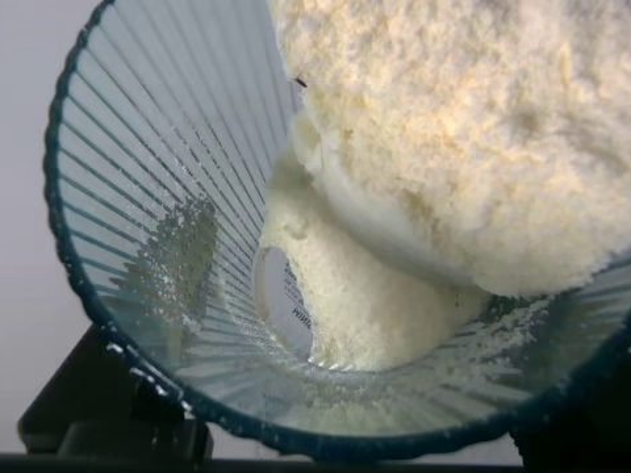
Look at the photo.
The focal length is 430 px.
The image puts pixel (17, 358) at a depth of 37.6 cm.
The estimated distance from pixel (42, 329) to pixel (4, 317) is 3.5 cm.
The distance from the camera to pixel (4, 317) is 36.9 cm.
